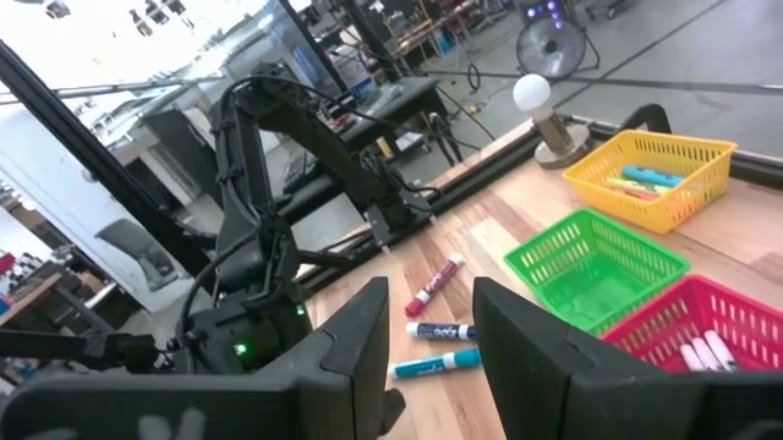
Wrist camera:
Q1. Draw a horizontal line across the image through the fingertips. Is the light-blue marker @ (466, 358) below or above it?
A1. Below

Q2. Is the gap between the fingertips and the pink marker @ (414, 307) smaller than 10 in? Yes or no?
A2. No

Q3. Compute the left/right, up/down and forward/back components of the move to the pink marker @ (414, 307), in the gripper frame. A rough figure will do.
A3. Right by 1 in, down by 10 in and forward by 15 in

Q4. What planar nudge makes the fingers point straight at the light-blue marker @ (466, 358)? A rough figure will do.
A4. Right by 3 in and down by 9 in

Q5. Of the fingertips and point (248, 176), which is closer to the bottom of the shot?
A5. The fingertips

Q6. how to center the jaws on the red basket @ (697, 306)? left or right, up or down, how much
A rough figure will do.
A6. Right by 9 in and down by 5 in

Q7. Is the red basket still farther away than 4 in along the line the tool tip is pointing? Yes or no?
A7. Yes

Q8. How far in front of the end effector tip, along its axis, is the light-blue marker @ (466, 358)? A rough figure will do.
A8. 10 in

